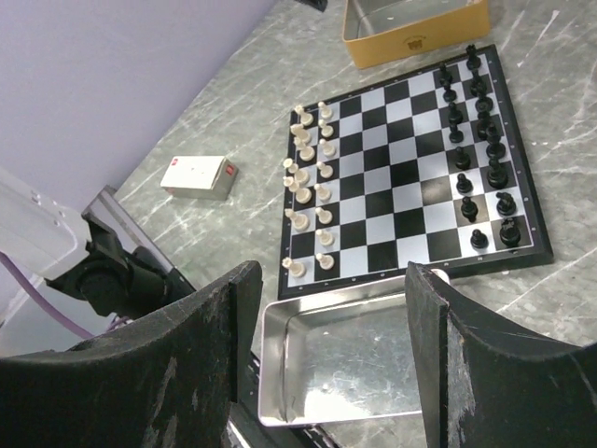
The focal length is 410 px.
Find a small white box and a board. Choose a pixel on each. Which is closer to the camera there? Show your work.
Small white box: at (199, 177), depth ≈ 57.4 cm
Board: at (399, 224), depth ≈ 43.0 cm
Comparison: 43.0 < 57.4
Answer: board
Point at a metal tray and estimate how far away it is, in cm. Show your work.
Location: (339, 377)
Edges: (324, 293), (340, 421)
Apparent span = √((340 − 324)² + (421 − 293)²) = 129 px
Actual span ≈ 12.4 cm
Distance = focal length × actual span / apparent span = 410 × 12.4 / 129 = 39.4 cm
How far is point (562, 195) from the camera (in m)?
0.390
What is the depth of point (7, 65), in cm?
55.6
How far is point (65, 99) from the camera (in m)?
0.619
